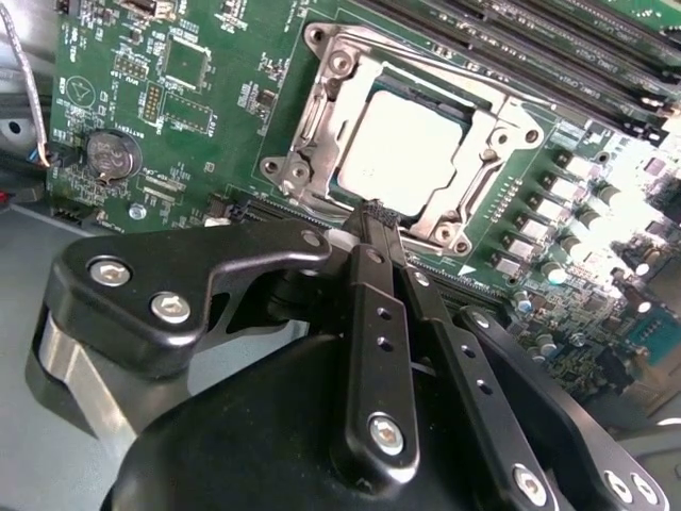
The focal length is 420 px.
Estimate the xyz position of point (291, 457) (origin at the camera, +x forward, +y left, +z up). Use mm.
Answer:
(61, 7, -30)

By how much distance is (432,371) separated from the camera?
0.09m

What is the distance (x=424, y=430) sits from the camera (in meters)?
0.08

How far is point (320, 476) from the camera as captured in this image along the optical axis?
61 mm

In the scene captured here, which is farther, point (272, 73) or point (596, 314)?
point (596, 314)

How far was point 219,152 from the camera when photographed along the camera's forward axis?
184mm

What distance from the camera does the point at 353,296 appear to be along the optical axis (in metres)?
0.10

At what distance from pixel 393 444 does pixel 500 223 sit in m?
0.15

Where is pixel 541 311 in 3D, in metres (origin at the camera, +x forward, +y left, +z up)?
(0.210, -0.101, -0.029)

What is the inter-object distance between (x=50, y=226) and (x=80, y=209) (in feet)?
0.05

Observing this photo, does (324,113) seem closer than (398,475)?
No

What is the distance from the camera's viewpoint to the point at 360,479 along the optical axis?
0.200 feet

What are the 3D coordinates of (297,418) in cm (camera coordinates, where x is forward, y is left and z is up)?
(6.8, 0.7, -2.7)

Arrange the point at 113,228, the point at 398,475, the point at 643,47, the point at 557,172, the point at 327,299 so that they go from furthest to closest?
the point at 113,228 → the point at 557,172 → the point at 643,47 → the point at 327,299 → the point at 398,475

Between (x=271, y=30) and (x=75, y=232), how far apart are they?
0.432ft

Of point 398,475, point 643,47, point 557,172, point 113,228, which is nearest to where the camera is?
point 398,475

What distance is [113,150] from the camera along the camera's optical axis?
0.591 feet

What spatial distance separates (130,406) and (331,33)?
14.4cm

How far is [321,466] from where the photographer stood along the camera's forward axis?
6.2cm

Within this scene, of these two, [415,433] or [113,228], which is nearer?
[415,433]

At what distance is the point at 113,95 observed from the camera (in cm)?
17.5

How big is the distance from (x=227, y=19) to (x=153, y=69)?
3.7 cm
